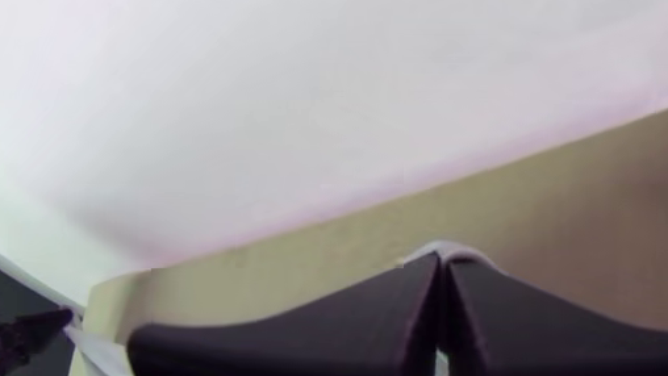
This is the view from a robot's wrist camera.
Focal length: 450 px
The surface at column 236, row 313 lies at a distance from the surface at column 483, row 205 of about 19.8 cm.
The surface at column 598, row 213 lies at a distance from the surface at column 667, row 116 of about 5.1 cm.
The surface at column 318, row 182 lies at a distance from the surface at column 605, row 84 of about 18.1 cm.
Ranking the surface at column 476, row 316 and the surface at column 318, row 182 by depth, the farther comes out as the surface at column 318, row 182.
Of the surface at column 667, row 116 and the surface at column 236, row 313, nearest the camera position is the surface at column 667, row 116.
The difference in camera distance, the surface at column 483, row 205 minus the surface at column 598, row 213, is 4.7 cm.
